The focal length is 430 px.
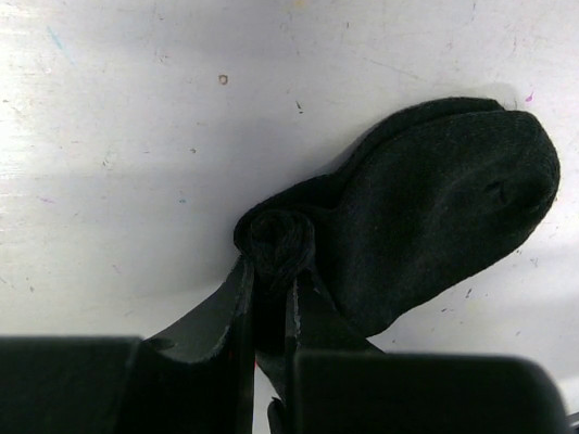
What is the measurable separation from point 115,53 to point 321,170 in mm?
74

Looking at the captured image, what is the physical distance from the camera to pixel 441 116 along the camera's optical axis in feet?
0.503

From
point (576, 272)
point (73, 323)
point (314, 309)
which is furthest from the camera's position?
point (576, 272)

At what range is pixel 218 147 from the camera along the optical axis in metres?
0.131

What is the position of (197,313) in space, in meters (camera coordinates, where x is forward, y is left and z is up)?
(0.094, 0.020, -0.021)

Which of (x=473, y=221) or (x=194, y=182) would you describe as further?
(x=473, y=221)

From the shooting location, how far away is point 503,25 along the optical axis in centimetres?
14.5

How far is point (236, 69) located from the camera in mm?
121

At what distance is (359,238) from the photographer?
16.0cm

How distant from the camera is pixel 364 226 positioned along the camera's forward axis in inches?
6.24

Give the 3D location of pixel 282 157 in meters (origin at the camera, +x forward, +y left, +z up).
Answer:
(0.141, 0.002, 0.020)

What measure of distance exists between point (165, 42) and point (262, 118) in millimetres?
35

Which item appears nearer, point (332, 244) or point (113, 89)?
point (113, 89)

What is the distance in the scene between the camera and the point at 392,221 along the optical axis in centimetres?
16.3

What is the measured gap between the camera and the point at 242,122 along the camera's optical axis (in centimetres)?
13.0

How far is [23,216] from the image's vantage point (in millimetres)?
121

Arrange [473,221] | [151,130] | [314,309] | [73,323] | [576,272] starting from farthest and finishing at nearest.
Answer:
[576,272]
[473,221]
[73,323]
[151,130]
[314,309]

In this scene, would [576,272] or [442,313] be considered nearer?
[442,313]

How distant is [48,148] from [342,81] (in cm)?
8.8

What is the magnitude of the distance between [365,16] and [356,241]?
77 millimetres

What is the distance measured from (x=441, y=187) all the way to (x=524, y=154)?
38 mm

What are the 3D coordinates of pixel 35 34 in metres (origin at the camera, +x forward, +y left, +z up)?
(0.100, 0.060, 0.043)

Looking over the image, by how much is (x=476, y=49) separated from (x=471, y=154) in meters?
0.037
